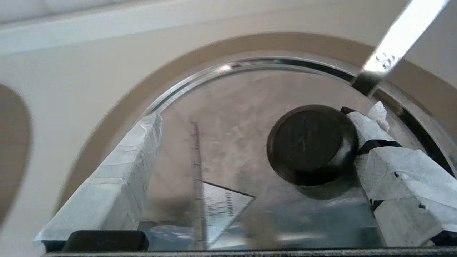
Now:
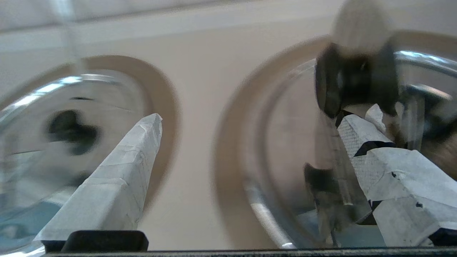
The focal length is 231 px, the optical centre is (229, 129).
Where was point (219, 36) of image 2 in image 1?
[100, 42]
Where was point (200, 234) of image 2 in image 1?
out of view
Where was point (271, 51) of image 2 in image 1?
[154, 57]
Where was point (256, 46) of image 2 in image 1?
[139, 52]
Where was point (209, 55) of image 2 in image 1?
[86, 66]
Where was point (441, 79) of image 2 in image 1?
[331, 81]
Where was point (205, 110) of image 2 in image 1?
[68, 139]
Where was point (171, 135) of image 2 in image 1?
[22, 174]
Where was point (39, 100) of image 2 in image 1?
out of view
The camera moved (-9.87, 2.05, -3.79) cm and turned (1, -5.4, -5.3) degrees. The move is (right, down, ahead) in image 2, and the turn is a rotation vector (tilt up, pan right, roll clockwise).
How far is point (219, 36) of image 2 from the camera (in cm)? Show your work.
Same point in image 1: (100, 42)
Lens distortion: small
With the camera's turn undone = (100, 42) rotated by (-1, 5.4, 5.3) degrees = (136, 40)
Parallax in x = 136 - 219 = -83 px
Pixels from centre = 136 - 229 = -93 px
Depth = (focal length * move right - pixels from centre * move ahead) / parallax = (231 * (-9.87) - (-93) * (-3.79)) / (-83) = (-2279.97 - 352.47) / (-83) = -2632.44 / (-83) = 31.7 cm
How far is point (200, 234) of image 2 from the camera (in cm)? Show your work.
Same point in image 1: out of view, so can't triangulate
Estimated depth: about 18.6 cm
